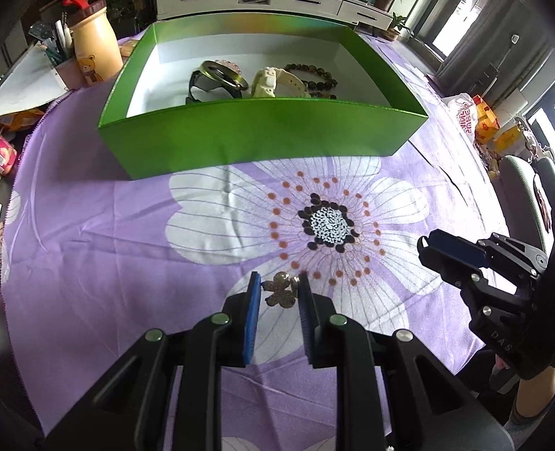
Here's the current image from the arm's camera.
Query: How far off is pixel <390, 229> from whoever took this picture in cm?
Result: 19.4 cm
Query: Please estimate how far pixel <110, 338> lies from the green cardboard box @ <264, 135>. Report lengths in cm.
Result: 20.5 cm
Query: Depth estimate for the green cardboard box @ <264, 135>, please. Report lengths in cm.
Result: 15.7 cm
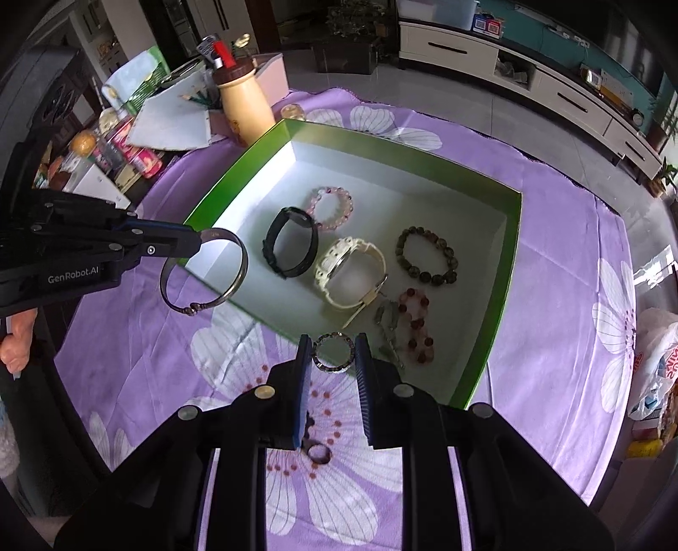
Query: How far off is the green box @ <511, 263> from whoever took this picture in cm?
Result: 16.5 cm
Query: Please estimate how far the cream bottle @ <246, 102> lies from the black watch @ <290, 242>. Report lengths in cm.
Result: 22.5 cm
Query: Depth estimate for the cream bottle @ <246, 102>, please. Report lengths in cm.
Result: 29.6 cm
